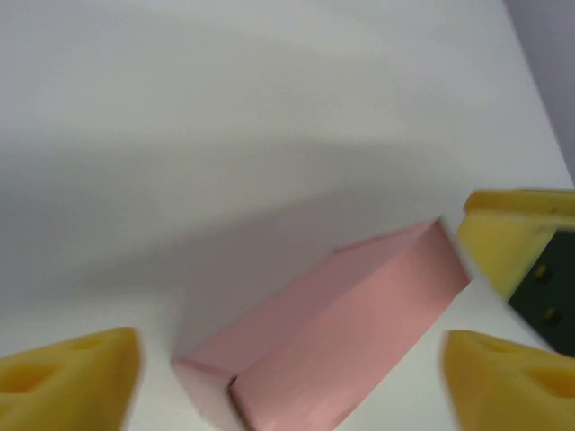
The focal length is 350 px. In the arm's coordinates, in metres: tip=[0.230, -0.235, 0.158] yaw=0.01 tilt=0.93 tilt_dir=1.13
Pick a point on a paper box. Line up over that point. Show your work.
Paper box: at (296, 364)
Going straight down, the gripper lands at: (171, 344)
Error right in the picture ~ 0.028 m
Error up in the picture ~ -0.007 m
Picture right, in the arm's axes = (cos(yaw), sin(yaw)) = (cos(0.01), sin(0.01)) = (1.000, 0.010)
Picture up, in the arm's axes = (-sin(yaw), cos(yaw)) = (-0.010, 1.000)
Move = error right * picture right + error up * picture up = 0.028 * (1.000, 0.010) + (-0.007) * (-0.010, 1.000) = (0.028, -0.007) m
Goal = tip + move = (0.230, -0.235) + (0.028, -0.007) = (0.258, -0.242) m
Distance to move = sqrt(0.028**2 + (-0.007)**2) = 0.029 m
Lined up before the move (within 0.02 m)? 0.029 >= 0.02, so no
